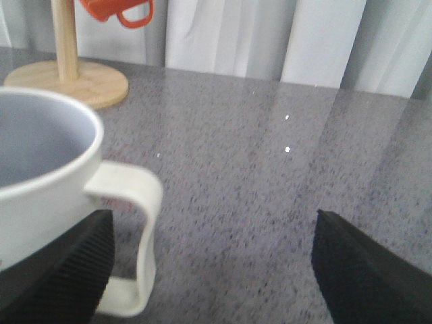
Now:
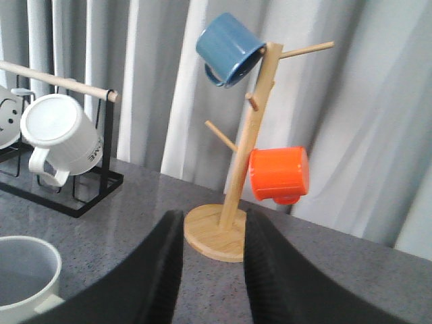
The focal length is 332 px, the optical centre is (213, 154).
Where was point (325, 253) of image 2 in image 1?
[204, 92]
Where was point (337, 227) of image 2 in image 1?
[219, 70]
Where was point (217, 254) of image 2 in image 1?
hidden
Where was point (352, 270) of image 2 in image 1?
[234, 101]
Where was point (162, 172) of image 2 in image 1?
out of view
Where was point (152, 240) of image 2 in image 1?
on the gripper
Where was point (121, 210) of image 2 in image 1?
out of view
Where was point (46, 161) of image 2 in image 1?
out of view
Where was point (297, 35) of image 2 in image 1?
out of view
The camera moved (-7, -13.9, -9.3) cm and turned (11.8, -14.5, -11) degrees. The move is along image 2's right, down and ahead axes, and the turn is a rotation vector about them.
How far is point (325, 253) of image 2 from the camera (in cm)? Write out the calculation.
Same point in image 1: (204, 92)
Lens distortion: small
With the camera's turn undone = (204, 92) rotated by (-11.8, 14.5, 11) degrees = (294, 168)
Disparity in y = 168 − 253 = -85 px
Pixels from centre = 168 − 154 = 14 px
Depth = (focal length × move down − pixels from centre × move ahead) ÷ disparity = (332 × (-13.9) − 14 × (-9.3)) ÷ (-85) = (-4614.8 − (-130.2)) ÷ (-85) = -4484.6 ÷ (-85) = 52.8 cm
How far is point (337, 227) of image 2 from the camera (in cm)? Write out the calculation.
Same point in image 1: (219, 70)
Lens distortion: small
With the camera's turn undone = (219, 70) rotated by (-11.8, 14.5, 11) degrees = (313, 149)
Disparity in y = 149 − 227 = -78 px
Pixels from centre = 149 − 154 = -5 px
Depth = (focal length × move down − pixels from centre × move ahead) ÷ disparity = (332 × (-13.9) − (-5) × (-9.3)) ÷ (-78) = (-4614.8 − 46.5) ÷ (-78) = -4661.3 ÷ (-78) = 59.8 cm
